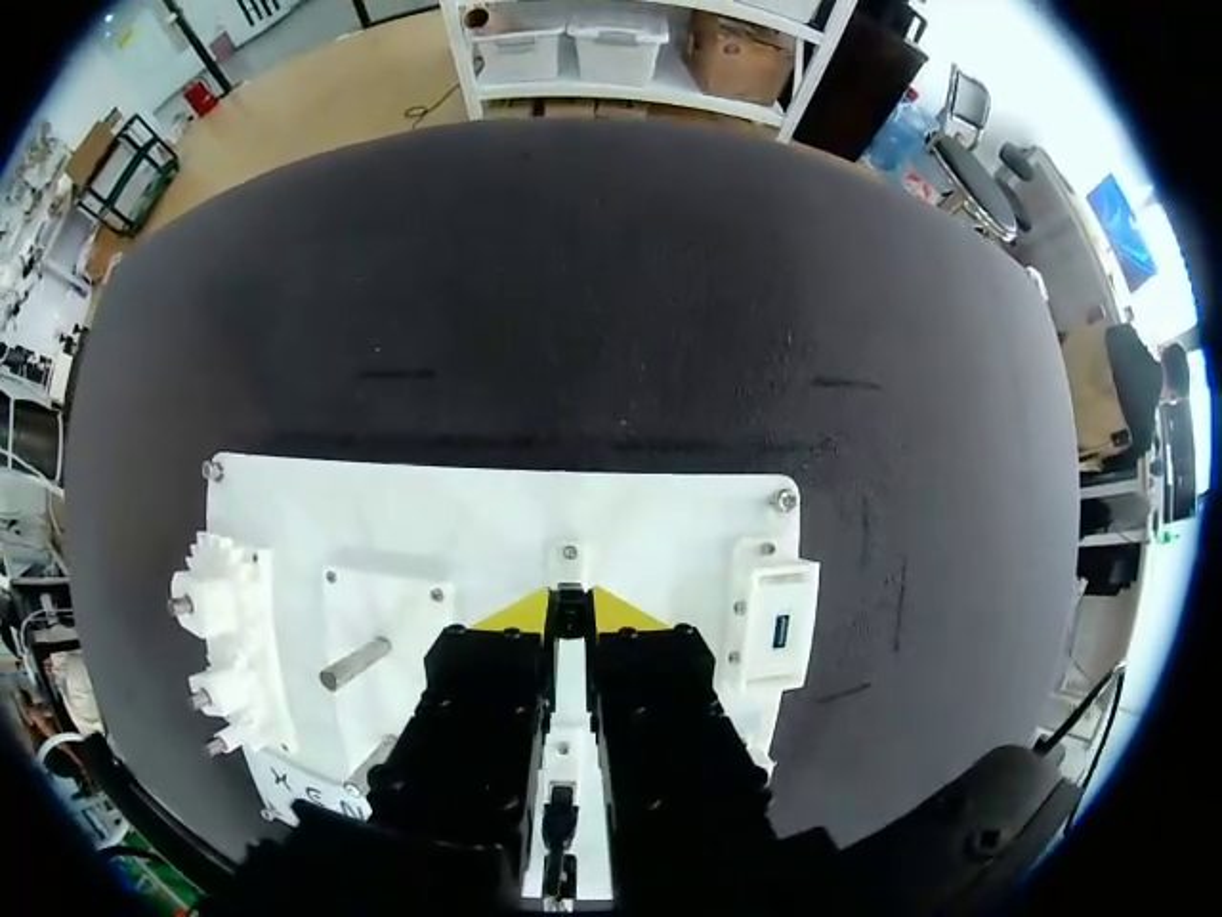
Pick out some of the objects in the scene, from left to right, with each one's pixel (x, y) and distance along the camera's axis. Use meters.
- white plastic board: [367, 564]; 0.145 m
- brown cardboard box: [516, 107]; 0.961 m
- brown cardboard box: [552, 107]; 0.969 m
- brown cardboard box: [617, 109]; 0.961 m

